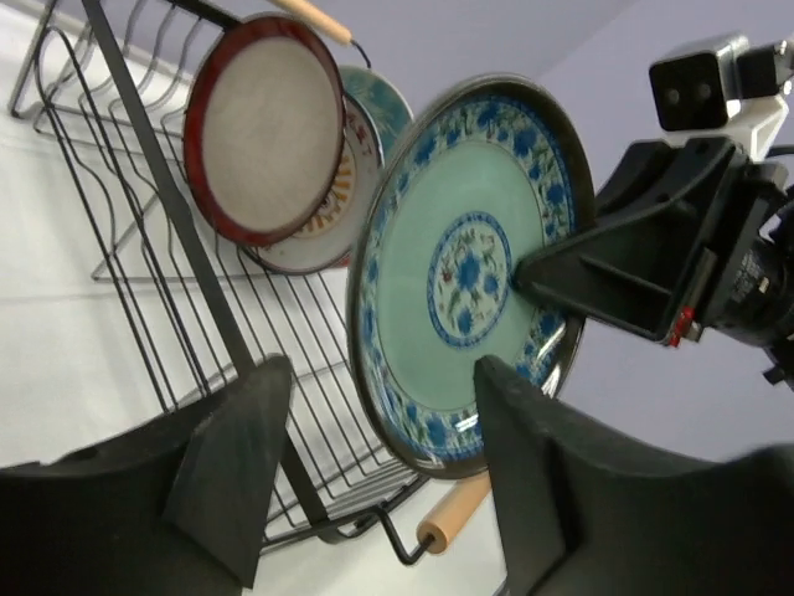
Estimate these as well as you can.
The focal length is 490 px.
- Suppose the rack at <130, 118> moved straight down the image without any sideways drift. Would it end up in the right half of the frame?
- no
- Is the part of the rack at <130, 118> lost if only the right half of the frame is kept?
- yes
